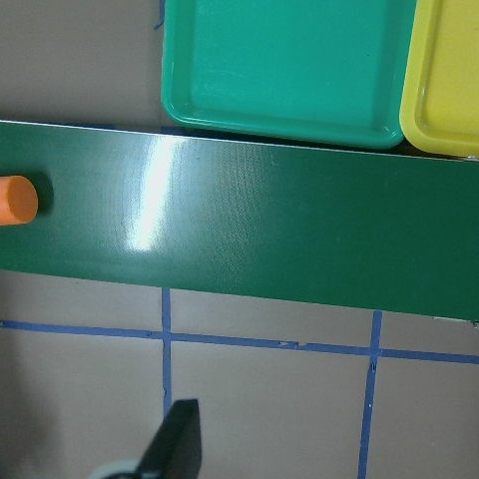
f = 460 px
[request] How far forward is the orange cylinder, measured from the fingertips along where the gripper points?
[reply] Approximately 26.9 cm
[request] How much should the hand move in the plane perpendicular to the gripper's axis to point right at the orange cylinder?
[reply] Left: 28.1 cm, up: 6.7 cm
